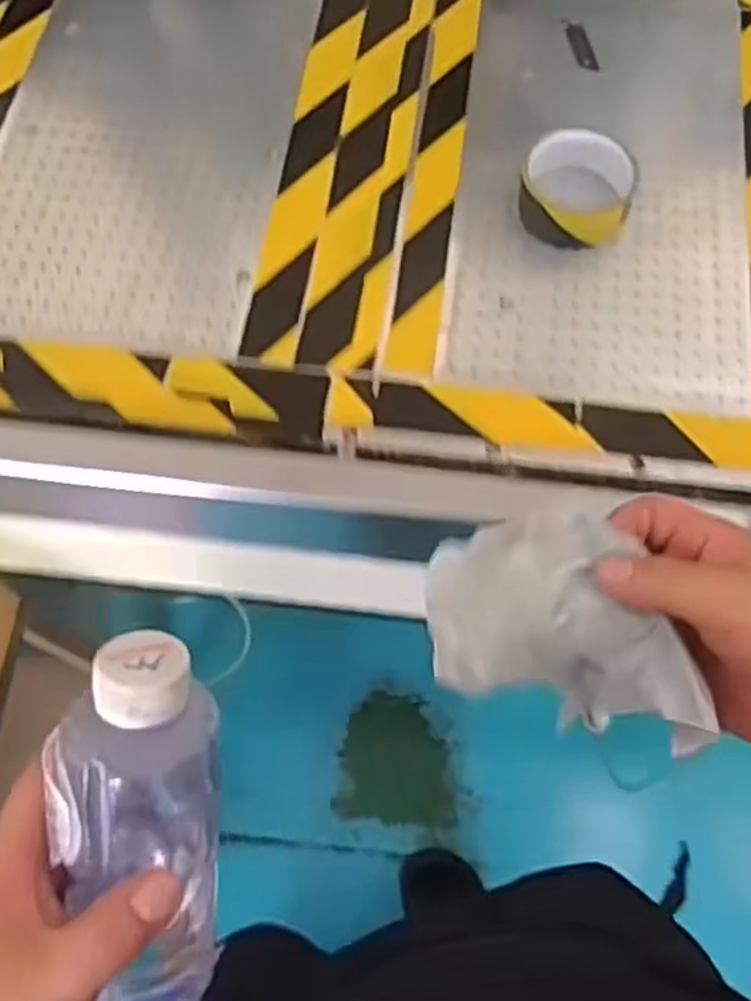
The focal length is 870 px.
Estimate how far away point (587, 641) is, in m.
0.369
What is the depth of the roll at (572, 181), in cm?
66.2
